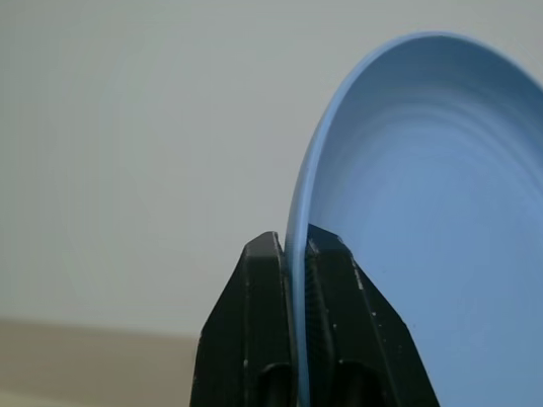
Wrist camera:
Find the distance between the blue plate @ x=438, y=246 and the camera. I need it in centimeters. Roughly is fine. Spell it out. Fourteen centimetres.
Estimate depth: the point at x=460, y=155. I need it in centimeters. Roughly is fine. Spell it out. Sixteen centimetres.
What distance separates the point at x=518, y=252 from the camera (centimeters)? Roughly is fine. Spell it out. Seventeen centimetres.
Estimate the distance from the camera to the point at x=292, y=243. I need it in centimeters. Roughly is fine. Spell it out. Eight centimetres.
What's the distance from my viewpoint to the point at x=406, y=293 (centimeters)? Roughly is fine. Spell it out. Thirteen centimetres.
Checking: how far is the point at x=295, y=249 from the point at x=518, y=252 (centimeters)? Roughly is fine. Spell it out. Thirteen centimetres.
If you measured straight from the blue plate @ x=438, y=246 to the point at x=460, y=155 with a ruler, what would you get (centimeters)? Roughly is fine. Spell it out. Four centimetres.
